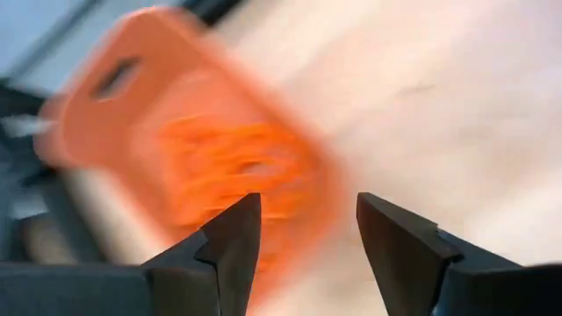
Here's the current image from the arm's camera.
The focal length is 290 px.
In the end effector's own frame, reaching the orange basket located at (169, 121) takes a move of 91 mm left, 13 mm up and 101 mm forward.
